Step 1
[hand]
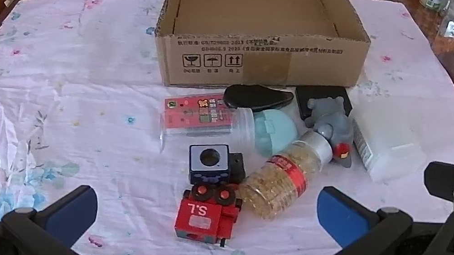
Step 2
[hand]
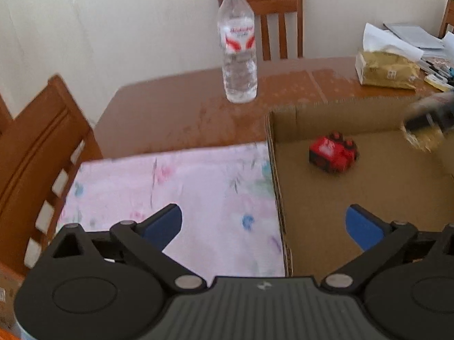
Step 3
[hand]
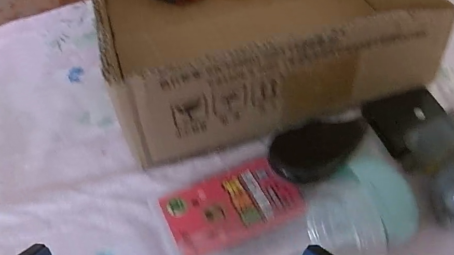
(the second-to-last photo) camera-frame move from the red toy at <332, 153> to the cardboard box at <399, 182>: 9.3cm right, 3.9cm down and 0.6cm back
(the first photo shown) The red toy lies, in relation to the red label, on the left side of it in the image.
